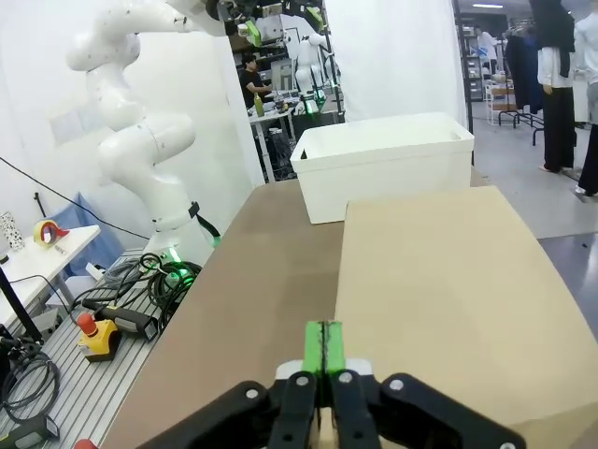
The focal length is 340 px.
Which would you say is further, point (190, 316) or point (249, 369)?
point (190, 316)

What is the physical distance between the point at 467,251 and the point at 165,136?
2.460 ft

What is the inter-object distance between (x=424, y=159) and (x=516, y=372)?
1.456 feet

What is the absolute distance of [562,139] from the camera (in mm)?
1982

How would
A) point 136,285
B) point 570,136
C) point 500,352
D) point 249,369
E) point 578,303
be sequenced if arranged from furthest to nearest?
point 570,136, point 578,303, point 136,285, point 249,369, point 500,352

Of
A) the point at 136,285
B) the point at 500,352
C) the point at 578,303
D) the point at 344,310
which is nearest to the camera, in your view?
the point at 500,352

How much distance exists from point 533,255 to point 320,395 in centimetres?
24.5

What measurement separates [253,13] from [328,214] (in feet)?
1.19

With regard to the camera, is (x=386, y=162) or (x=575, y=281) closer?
(x=386, y=162)

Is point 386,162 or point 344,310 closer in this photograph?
point 344,310

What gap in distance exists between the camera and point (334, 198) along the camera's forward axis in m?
0.60

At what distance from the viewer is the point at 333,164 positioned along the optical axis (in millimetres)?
574

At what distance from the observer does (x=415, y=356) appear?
0.20 meters

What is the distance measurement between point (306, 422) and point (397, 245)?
0.857 feet

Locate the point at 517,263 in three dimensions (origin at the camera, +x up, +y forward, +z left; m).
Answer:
(-0.023, 0.241, -0.190)

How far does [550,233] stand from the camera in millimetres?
1610

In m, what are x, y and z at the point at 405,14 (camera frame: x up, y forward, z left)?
(0.806, 1.011, -0.424)

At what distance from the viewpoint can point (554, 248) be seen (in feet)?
4.97

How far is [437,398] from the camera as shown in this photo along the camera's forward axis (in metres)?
0.08

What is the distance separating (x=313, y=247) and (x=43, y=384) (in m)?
0.61

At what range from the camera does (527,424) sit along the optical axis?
0.432 ft

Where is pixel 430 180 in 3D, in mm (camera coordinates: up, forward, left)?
(97, 556, -245)

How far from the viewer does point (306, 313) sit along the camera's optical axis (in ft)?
1.42
